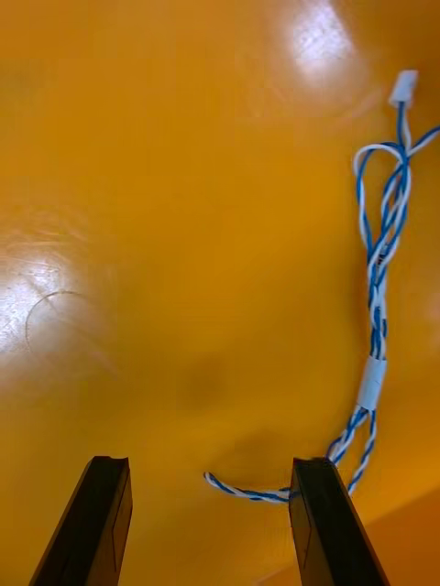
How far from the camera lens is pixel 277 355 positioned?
126 millimetres

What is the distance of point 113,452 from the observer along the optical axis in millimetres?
141

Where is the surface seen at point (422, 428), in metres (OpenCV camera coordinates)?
(0.078, 0.050, 0.133)

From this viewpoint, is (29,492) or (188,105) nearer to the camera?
(188,105)

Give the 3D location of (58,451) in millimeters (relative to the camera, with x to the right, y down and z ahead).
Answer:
(-61, 63, 141)

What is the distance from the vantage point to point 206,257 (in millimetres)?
117

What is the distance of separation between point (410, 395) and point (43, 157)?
14.7 cm

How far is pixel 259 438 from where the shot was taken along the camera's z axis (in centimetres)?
13.6

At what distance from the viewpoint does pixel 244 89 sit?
103 millimetres

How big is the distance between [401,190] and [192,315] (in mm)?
76

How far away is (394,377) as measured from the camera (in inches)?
5.02

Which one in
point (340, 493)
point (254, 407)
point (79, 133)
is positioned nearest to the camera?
point (340, 493)

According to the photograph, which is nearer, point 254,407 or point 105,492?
point 105,492

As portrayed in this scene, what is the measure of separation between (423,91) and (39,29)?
4.35 inches

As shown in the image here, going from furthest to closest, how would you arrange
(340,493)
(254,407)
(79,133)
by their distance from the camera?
(254,407) > (79,133) > (340,493)

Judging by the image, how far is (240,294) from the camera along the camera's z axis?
0.120m

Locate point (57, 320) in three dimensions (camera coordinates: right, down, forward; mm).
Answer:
(-54, 10, 125)

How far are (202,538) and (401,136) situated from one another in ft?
0.550

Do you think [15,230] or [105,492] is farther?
[15,230]

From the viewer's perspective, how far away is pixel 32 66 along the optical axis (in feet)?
0.342

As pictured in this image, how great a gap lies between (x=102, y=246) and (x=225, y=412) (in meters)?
0.074

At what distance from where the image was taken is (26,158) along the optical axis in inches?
4.38

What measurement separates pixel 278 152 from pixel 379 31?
4.1 centimetres
